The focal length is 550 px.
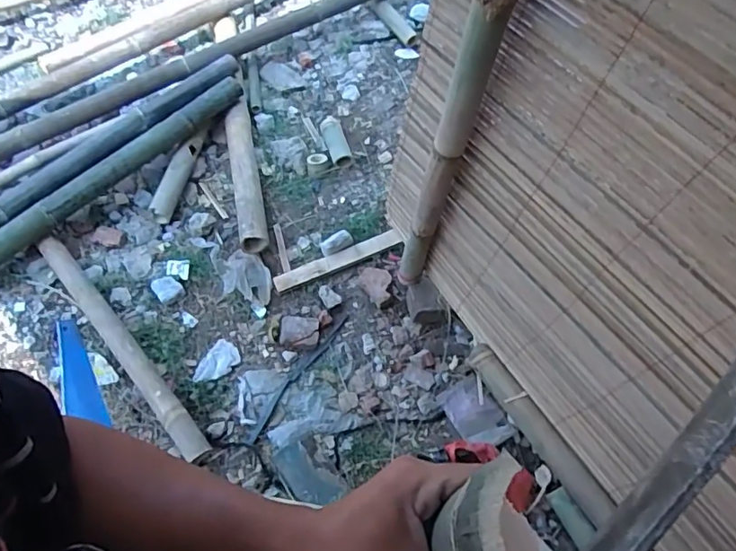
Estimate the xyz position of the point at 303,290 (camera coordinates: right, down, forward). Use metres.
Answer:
(-0.196, 0.045, 1.657)

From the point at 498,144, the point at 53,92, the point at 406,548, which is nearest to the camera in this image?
the point at 406,548

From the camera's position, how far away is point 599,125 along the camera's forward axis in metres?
0.909

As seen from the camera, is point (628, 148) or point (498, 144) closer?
point (628, 148)

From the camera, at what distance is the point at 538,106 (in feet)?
3.193

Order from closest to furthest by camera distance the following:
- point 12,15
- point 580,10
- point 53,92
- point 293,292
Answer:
point 580,10
point 293,292
point 53,92
point 12,15

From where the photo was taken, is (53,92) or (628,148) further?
(53,92)

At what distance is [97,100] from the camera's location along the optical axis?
184.9 centimetres

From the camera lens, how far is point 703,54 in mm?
739

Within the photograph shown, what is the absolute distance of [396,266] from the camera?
171.1 cm

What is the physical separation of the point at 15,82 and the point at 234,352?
1.428 m

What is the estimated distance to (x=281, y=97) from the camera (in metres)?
2.053

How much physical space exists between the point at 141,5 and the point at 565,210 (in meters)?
2.173

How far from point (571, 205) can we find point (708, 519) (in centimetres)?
68.7

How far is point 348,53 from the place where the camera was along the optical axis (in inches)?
87.91

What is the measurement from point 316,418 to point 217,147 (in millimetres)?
1025

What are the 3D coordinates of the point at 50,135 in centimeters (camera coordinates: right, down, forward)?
(-107.0, -47.4, 178.8)

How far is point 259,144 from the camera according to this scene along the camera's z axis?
1931 millimetres

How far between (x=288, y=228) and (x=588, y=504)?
111.9cm

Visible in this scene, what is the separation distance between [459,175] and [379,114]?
900mm

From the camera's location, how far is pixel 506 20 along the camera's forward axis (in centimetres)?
88.5

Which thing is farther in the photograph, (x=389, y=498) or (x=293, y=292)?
(x=293, y=292)

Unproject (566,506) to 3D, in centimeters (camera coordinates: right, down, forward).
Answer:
(47.5, 55.6, 137.0)
